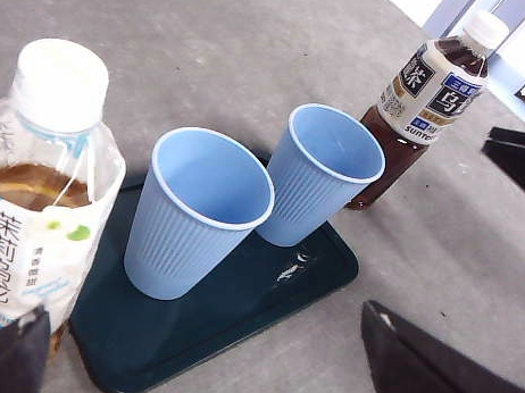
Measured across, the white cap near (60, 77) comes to 2.9 cm.
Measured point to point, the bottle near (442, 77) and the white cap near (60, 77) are 34.5 cm apart.
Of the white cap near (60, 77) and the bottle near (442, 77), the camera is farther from the bottle.
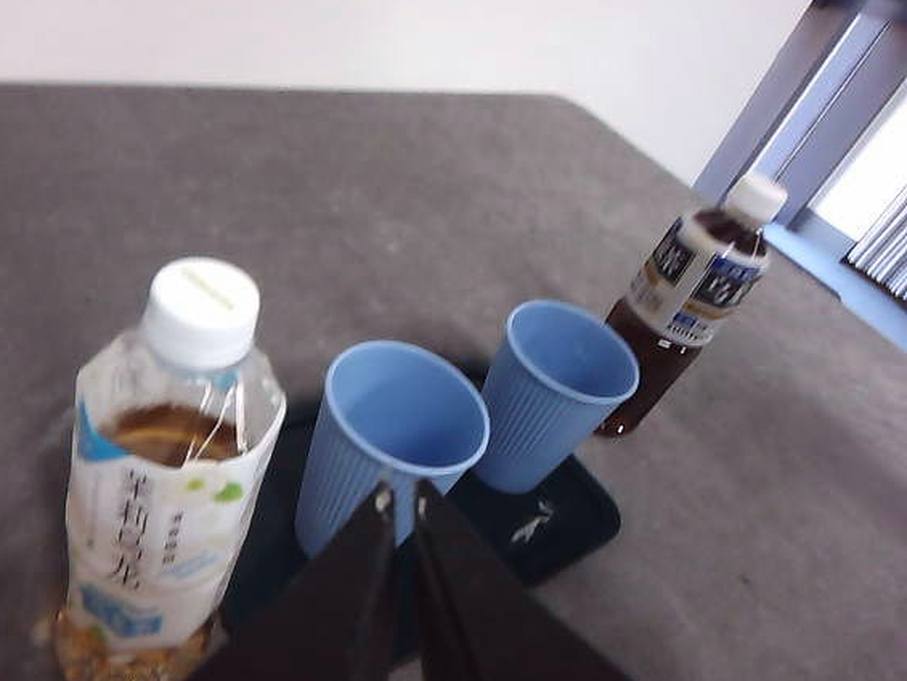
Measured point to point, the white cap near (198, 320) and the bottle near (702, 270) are 34.8 cm apart.
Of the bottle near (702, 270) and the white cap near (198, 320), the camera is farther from the bottle.
